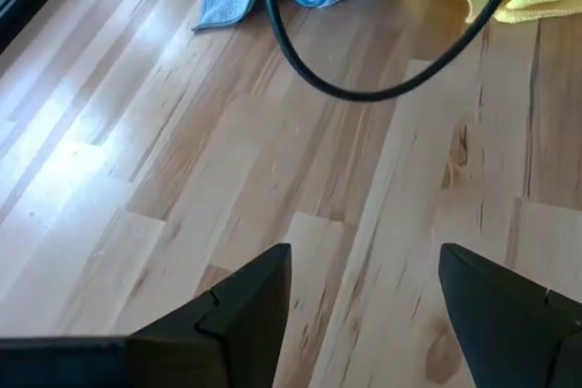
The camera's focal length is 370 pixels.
pre-approach end effector alignment for the yellow towel @ <530, 4> (cm): right by 13.4, up by 9.7
tool tip to the yellow towel @ <530, 4> along axis (cm): 21.3
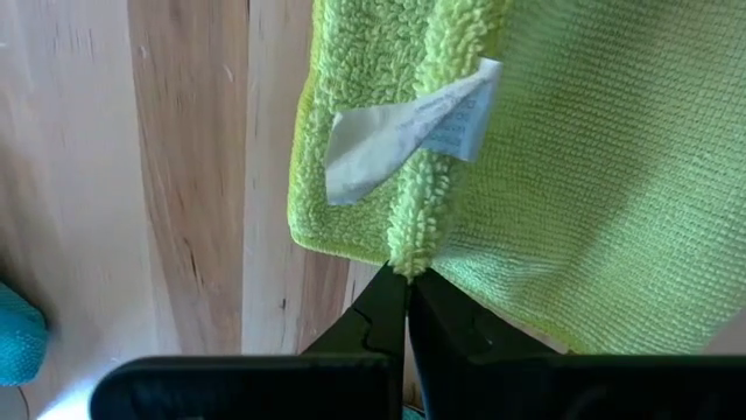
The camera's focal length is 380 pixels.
pre-approach end effector alignment for the towel @ <581, 229> (cm): right by 5.3, up by 1.1
tool tip to the towel @ <581, 229> along axis (cm): 1.1
